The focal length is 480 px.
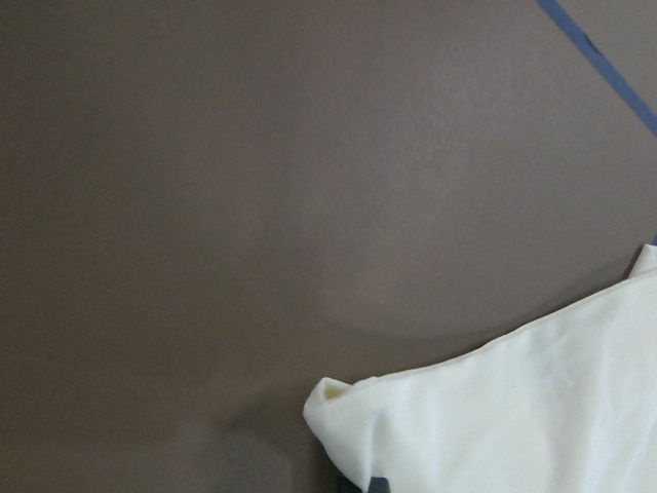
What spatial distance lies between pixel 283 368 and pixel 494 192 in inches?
4.65

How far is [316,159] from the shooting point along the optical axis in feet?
0.587

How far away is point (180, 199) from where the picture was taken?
15.9 cm

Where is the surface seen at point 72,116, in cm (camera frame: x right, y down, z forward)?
(-8.0, -4.1, 14.8)

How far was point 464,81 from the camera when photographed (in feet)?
0.672

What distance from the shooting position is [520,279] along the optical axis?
21.4cm

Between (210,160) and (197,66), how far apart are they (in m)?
0.033

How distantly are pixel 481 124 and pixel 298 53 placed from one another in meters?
0.086

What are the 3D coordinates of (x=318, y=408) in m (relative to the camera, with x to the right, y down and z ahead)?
(-0.004, 0.054, 0.164)

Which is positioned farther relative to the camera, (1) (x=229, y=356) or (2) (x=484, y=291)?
(2) (x=484, y=291)

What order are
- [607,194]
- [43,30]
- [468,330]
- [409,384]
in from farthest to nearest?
[607,194], [468,330], [409,384], [43,30]

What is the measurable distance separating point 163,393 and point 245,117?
98 mm

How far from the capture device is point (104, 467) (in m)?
0.148

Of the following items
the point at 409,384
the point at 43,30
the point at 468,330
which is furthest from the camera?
the point at 468,330

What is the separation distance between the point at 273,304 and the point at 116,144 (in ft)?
0.242

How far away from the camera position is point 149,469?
6.00 inches

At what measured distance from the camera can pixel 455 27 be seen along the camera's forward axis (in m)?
0.203

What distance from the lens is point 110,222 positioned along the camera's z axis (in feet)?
0.496

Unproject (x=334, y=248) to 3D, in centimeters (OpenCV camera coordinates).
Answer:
(0.2, 0.0, 18.0)

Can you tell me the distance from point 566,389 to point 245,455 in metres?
0.148

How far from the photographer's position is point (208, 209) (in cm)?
16.3

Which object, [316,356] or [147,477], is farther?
[316,356]

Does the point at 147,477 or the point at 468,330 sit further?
the point at 468,330
